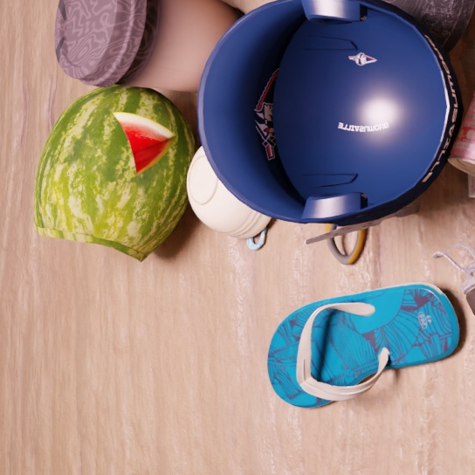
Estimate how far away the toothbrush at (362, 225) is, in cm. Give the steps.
Opposite edges: (305, 243), (419, 206)
Real size across the view ≈ 12.4 cm
Apparent size = √((419 - 305)² + (243 - 206)²) = 120 px
Focal length ≈ 800 px
Depth = focal length · real size / apparent size = 800 · 12.4 / 120 = 82.7 cm
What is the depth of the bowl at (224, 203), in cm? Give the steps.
Opposite edges: (189, 164), (258, 235)
Real size across the view ≈ 13.2 cm
Apparent size = √((258 - 189)² + (235 - 164)²) = 99 px
Depth = focal length · real size / apparent size = 800 · 13.2 / 99 = 106.7 cm
